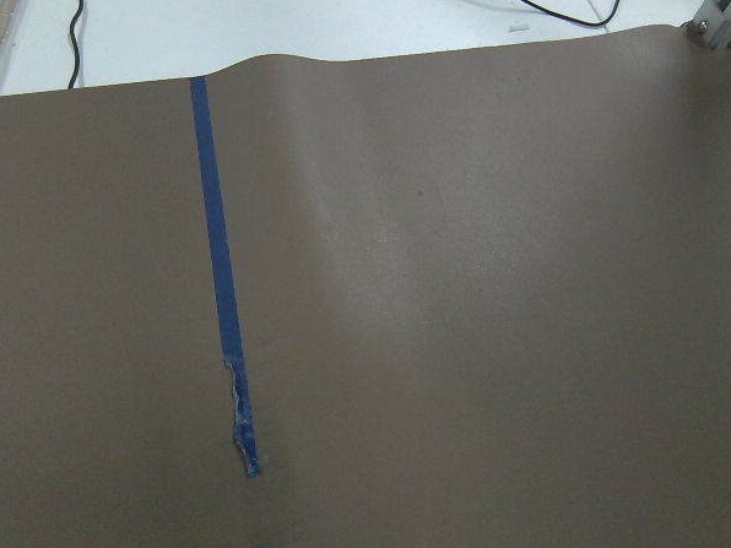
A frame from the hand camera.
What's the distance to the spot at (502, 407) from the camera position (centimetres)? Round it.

28 centimetres.

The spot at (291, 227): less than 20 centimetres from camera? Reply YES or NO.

NO.

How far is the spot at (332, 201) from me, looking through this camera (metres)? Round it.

0.34 metres.

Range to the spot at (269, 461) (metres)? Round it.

0.26 metres.

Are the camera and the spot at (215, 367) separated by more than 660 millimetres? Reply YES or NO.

NO.

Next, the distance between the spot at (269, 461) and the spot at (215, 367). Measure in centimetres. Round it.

5 centimetres.

